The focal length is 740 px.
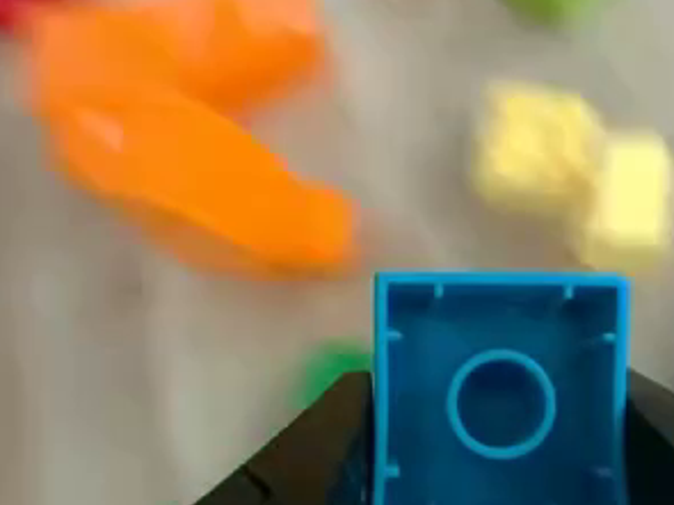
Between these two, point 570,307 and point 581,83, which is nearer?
point 570,307

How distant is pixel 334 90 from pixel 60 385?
13.4cm

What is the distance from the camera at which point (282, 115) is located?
26.8 cm

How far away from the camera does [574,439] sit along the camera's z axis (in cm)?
8.7

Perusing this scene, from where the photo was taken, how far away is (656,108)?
23.8 cm

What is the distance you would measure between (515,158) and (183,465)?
5.39 inches

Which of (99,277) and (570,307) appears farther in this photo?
(99,277)

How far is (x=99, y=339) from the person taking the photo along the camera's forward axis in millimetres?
252

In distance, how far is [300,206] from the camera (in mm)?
224

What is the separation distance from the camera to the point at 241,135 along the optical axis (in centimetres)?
21.5

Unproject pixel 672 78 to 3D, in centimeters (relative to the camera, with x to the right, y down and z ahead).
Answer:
(11.3, -5.9, 24.0)

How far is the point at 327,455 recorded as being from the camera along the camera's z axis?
0.253 feet

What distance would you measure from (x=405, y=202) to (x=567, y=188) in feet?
0.181

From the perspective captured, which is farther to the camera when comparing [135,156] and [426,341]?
[135,156]

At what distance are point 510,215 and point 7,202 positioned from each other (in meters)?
0.177

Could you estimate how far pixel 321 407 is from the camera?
0.092 meters

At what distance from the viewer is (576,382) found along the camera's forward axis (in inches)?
3.48

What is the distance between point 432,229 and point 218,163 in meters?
0.072

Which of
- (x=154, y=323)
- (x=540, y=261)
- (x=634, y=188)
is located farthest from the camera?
(x=154, y=323)

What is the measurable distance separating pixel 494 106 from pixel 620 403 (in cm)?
15.6

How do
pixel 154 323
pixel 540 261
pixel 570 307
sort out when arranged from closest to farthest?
pixel 570 307 < pixel 540 261 < pixel 154 323

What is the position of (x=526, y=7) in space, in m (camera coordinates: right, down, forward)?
(0.067, -0.086, 0.258)

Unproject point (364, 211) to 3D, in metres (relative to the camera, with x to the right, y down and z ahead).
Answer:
(0.010, -0.013, 0.248)
